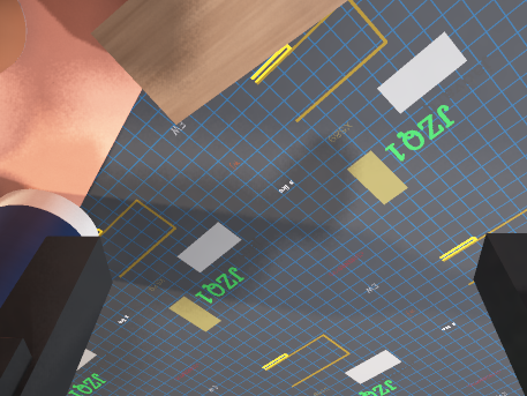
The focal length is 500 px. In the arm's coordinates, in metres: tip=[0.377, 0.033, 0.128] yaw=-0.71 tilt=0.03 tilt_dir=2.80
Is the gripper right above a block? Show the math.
Block: at (209, 35)
Spot straight below the gripper: (299, 57)
Gap right in the image ≈ -0.035 m
Gap up in the image ≈ 0.020 m
Image right, in the arm's axes = (cos(yaw), sin(yaw)) = (cos(-0.71), sin(-0.71)) = (0.758, -0.652)
Image up, in the arm's axes = (-sin(yaw), cos(yaw)) = (0.652, 0.758)
Move = gap right × image right + gap up × image up = -0.035 × (0.758, -0.652) + 0.020 × (0.652, 0.758) = (-0.013, 0.038) m
Goal = tip + move = (0.377, 0.033) + (-0.013, 0.038) = (0.364, 0.071) m
Length of the move = √((-0.013)² + 0.038²) = 0.040 m
Lined up (within 0.02 m)? 0.040 ≥ 0.02, so no
